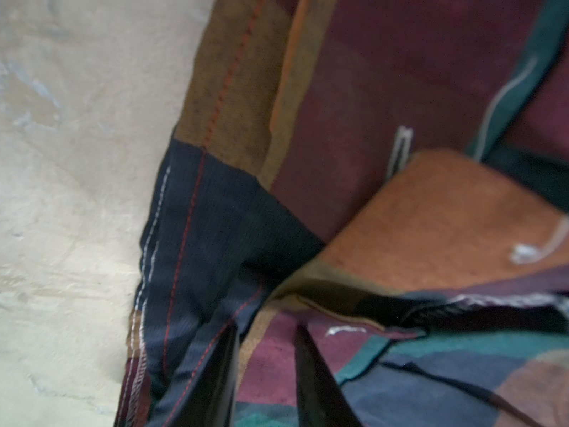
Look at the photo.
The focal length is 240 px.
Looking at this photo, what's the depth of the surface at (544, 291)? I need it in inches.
About 3.0 in
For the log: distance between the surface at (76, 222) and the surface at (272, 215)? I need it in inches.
About 2.9 in
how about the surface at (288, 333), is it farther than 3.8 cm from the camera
Yes
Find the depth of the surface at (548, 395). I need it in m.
About 0.106 m
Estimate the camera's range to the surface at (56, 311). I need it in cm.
About 10.1 cm
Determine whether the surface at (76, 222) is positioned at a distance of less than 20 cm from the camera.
Yes
